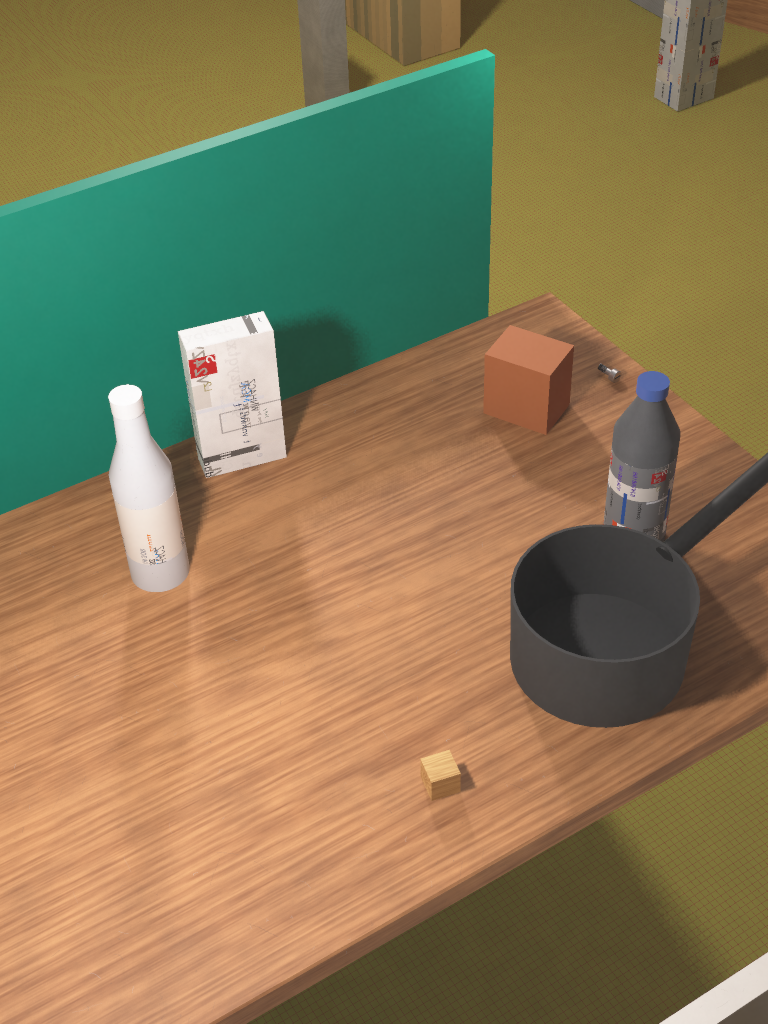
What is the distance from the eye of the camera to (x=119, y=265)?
1.60 metres

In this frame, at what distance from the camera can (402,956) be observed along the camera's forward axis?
2.02 m

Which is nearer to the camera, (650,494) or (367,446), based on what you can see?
(650,494)

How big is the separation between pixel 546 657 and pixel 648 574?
167 millimetres

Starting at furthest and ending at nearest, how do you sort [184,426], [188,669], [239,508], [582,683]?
1. [184,426]
2. [239,508]
3. [188,669]
4. [582,683]

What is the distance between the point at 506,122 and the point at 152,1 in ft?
4.19

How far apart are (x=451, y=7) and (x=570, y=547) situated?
2.91m

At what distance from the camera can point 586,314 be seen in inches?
122.07

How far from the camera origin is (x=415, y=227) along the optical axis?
1.81m

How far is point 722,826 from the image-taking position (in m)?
2.16

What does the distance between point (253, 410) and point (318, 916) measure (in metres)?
0.57

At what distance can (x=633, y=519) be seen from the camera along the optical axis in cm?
141.9

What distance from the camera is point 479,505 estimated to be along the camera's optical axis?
1.52 meters

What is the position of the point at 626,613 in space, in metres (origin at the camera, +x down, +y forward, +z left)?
(0.099, 1.396, -0.236)

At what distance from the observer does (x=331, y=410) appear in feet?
5.37

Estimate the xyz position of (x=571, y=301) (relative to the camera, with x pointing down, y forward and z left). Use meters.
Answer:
(-0.461, 3.136, -0.410)
